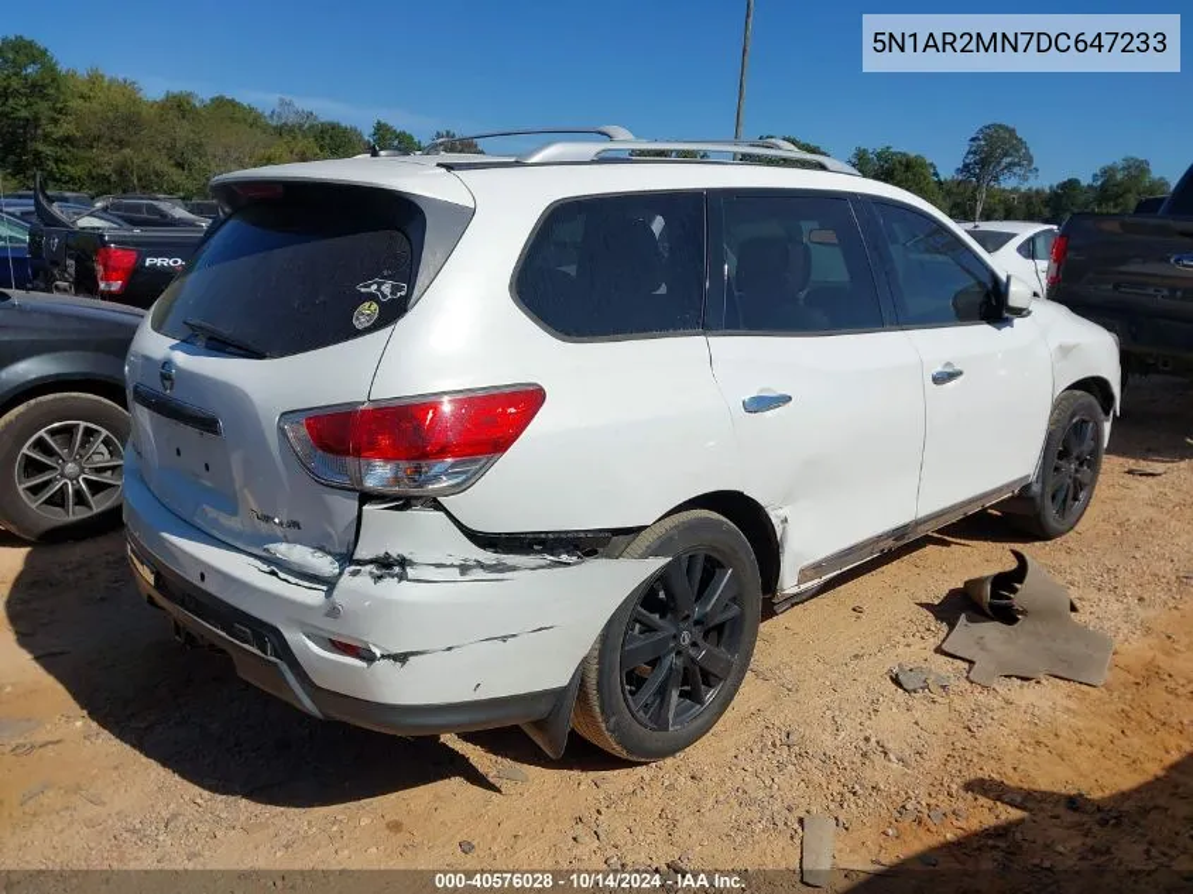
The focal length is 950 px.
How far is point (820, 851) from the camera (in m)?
2.750
